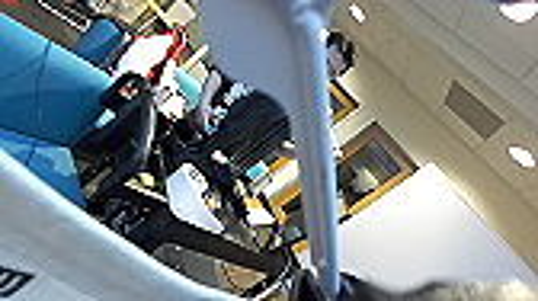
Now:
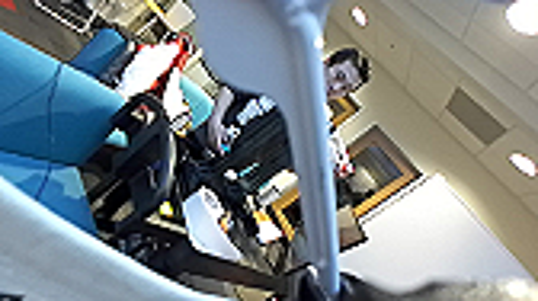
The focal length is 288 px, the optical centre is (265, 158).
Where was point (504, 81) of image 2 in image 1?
[501, 74]
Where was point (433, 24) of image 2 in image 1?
[431, 17]
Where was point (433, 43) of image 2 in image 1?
[431, 36]
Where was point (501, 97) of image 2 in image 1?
[498, 90]
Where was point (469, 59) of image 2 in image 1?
[466, 52]
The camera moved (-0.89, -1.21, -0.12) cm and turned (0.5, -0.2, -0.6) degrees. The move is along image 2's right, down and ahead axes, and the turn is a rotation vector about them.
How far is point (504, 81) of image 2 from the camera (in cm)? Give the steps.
Match in image 1: (501, 74)
Lens distortion: small
Without the rotation = (501, 74) rotated by (-0.5, 0.2, 0.6) degrees = (503, 79)
Parallax in y = 79 − 81 = -2 px, too small to triangulate
Depth by eye ≈ 218.9 cm
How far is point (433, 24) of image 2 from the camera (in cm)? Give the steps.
Match in image 1: (431, 17)
Lens distortion: small
Without the rotation = (431, 17) rotated by (-0.5, 0.2, 0.6) degrees = (433, 22)
Parallax in y = 22 − 24 = -2 px, too small to triangulate
Depth by eye ≈ 243.8 cm
